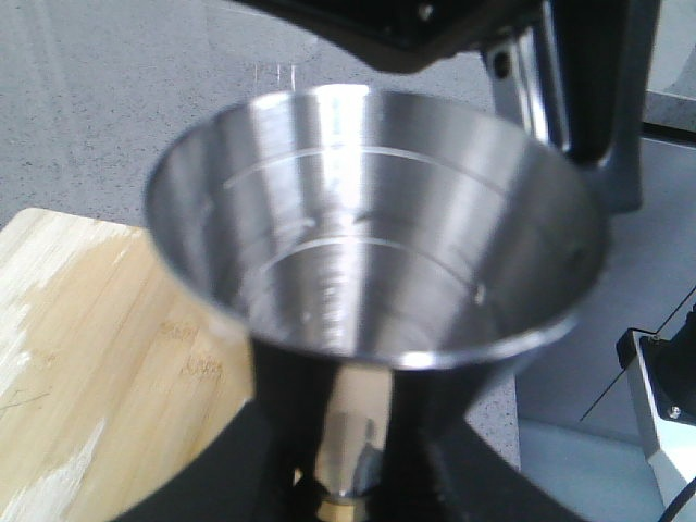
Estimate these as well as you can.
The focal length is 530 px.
the spot at (88, 209) z-depth - 38 centimetres
deeper of the spot at (246, 207) and the spot at (110, 220) - the spot at (110, 220)
the spot at (393, 189) camera range - 11 centimetres
nearest pick (the spot at (629, 106), the spot at (418, 224)) - the spot at (629, 106)
d(the spot at (246, 207), the spot at (393, 189)) - 3 centimetres
